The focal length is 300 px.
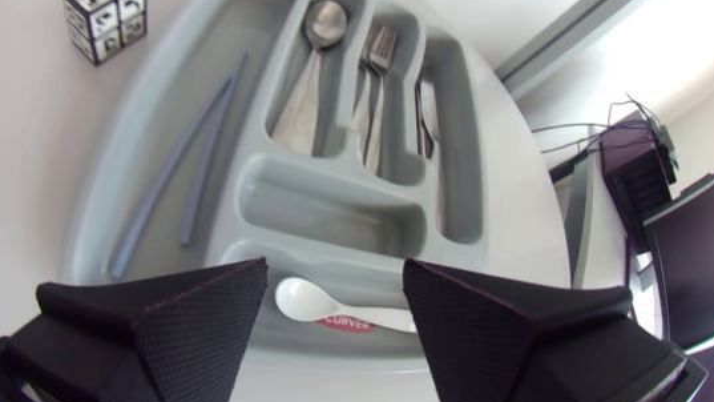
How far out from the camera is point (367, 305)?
20.9cm

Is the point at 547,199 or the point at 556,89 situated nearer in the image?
the point at 547,199

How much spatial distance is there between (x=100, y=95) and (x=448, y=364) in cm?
27.7

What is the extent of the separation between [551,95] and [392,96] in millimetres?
787

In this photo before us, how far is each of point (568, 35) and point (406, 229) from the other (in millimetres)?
449

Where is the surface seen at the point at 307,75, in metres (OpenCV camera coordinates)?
(-0.043, -0.112, 0.250)

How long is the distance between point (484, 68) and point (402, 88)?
279 mm

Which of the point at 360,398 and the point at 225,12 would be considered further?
the point at 225,12

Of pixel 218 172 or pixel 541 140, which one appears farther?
pixel 541 140

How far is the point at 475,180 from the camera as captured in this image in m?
0.254

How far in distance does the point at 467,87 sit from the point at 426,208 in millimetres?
165

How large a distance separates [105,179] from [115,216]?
0.030m

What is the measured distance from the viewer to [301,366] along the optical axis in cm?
15.0

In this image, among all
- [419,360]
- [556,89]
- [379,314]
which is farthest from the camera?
[556,89]

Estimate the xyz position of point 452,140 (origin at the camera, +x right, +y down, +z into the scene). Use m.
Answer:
(0.097, -0.060, 0.291)

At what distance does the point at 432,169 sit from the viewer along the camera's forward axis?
0.735 ft

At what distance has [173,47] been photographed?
164mm

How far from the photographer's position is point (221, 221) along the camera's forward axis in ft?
0.481

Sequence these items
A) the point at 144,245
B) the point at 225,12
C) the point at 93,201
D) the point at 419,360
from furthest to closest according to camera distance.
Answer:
the point at 225,12 > the point at 419,360 > the point at 144,245 > the point at 93,201

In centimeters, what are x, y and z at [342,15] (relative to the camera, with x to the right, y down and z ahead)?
(-1.3, -19.8, 28.1)

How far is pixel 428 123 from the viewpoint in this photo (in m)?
0.311

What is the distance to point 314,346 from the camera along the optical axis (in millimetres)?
169

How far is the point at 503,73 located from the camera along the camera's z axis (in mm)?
487
